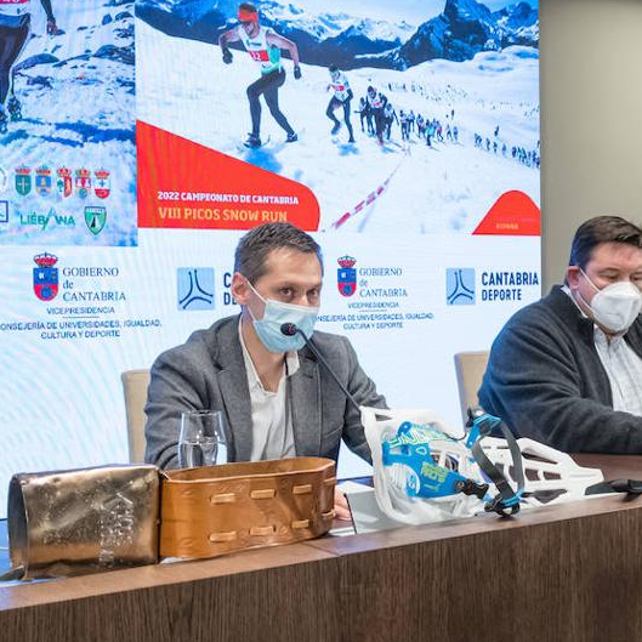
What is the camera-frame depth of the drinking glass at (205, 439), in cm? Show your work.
Edge pixels: (202, 411), (202, 466)
Actual size across the view ≈ 7.5 cm
Apparent size = 466 - 411 = 55 px
Focal length ≈ 1060 px
Distance = focal length * actual size / apparent size = 1060 * 7.5 / 55 = 144.5 cm
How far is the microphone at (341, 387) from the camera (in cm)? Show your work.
Edge pixels: (287, 322), (351, 405)
Actual size across the view ≈ 23.2 cm
Apparent size = sqrt((351 - 287)^2 + (405 - 322)^2) = 105 px
Distance = focal length * actual size / apparent size = 1060 * 23.2 / 105 = 234.2 cm
